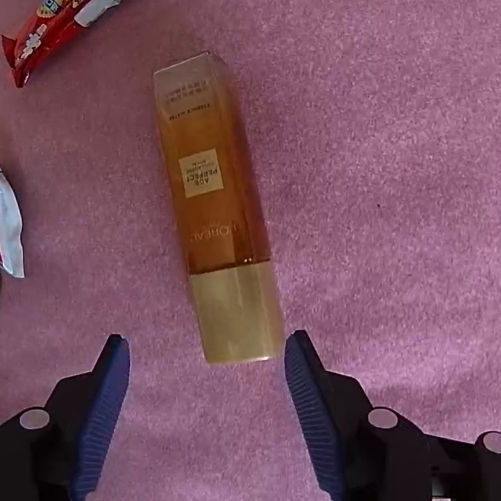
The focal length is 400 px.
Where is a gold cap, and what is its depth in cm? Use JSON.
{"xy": [238, 302], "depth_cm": 14.2}
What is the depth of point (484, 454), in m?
0.060
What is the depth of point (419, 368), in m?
0.132
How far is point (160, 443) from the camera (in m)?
0.180
